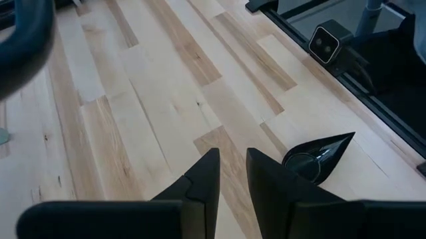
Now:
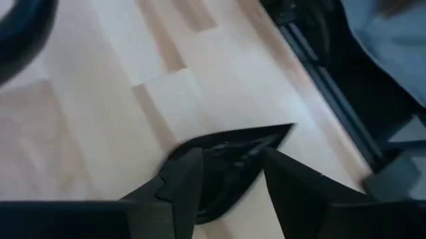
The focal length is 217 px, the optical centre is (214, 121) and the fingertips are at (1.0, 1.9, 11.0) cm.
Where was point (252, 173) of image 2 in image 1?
[333, 161]
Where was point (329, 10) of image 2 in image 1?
[367, 64]
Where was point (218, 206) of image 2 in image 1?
[317, 178]
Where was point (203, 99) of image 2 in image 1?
[297, 126]
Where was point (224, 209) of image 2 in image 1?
[322, 180]
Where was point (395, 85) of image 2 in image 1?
out of view
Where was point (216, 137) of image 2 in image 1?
[309, 144]
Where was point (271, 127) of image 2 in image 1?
[340, 135]
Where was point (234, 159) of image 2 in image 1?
[320, 154]
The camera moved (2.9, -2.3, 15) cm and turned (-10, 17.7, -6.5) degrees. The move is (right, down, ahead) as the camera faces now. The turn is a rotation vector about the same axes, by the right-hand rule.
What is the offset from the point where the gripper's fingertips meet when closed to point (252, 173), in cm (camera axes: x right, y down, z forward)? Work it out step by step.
Match in image 1: (333, 161)
Lens distortion: small
Without the rotation = (333, 161) rotated by (10, -17.7, 6.5) degrees = (252, 128)
Disparity in y = 128 - 173 = -45 px
Pixels from centre = 128 - 121 = 7 px
Depth = (focal length * move down - pixels from centre * move ahead) / disparity = (217 * (-2.3) - 7 * 15) / (-45) = (-499.1 - 105) / (-45) = -604.1 / (-45) = 13.4 cm
Right of the camera = (x - centre x) * depth / focal length = (252 - 214) * 13.4 / 217 = 2.3 cm
Down from the camera = (y - centre y) * depth / focal length = (173 - 121) * 13.4 / 217 = 3.2 cm
Offset = (right, down, depth) - fingertips = (2.3, 3.2, 13.4) - (1.0, 1.9, 11.0) = (1.3, 1.3, 2.4) cm
If I closed now, would that point be between the fingertips? no
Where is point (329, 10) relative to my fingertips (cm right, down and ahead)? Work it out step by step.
Match in image 1: (367, 64)
Lens distortion: small, but the parallax is too slight for a reliable depth
Depth by eye: about 17.1 cm
Right of the camera: about 9.2 cm
Down from the camera: about -8.9 cm
Offset = (right, down, depth) - fingertips = (9.2, -8.9, 17.1) - (1.0, 1.9, 11.0) = (8.2, -10.8, 6.1) cm
If I closed now, would that point be between the fingertips? no
